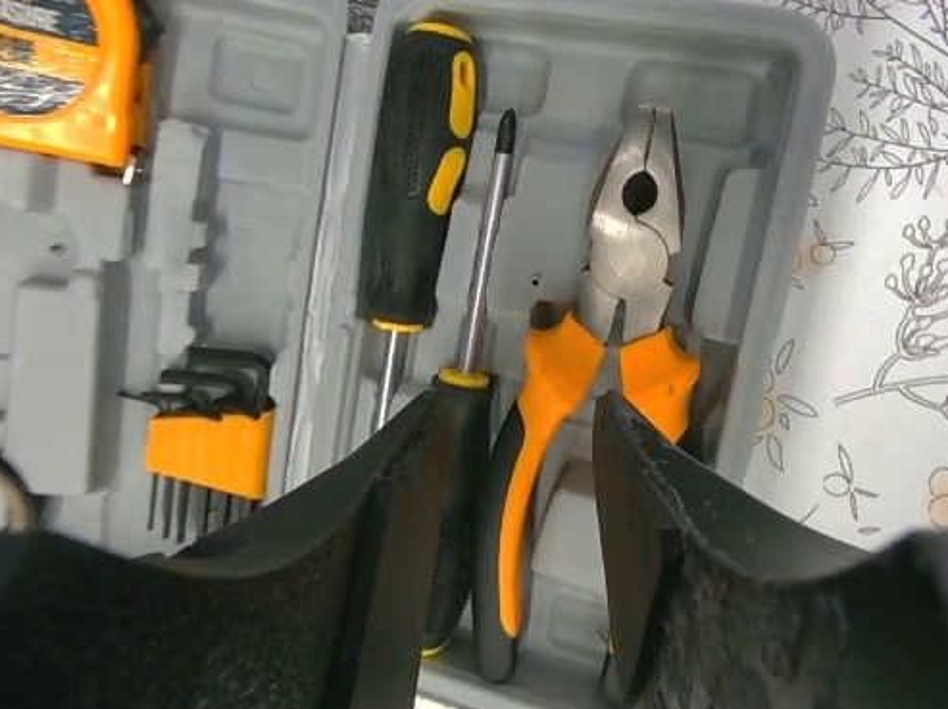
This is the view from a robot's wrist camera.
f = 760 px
Were the tape measure at (24, 31) and the pliers at (633, 223) swapped, would the camera then see the tape measure at (24, 31) to the right or left of the pliers at (633, 223)?
right
After the wrist spins the camera 360 degrees about its viewing axis, where does the pliers at (633, 223) appear, right or left?
right
Sorting by position in the frame with the highest in the image listed first, which of the pliers at (633, 223) or the tape measure at (24, 31) comes first?
the tape measure
The arm sets a ruler down so it separates the tape measure at (24, 31) from the thick screwdriver at (416, 175). Which side of the ruler is the thick screwdriver at (416, 175) on in the image, left or right?
right
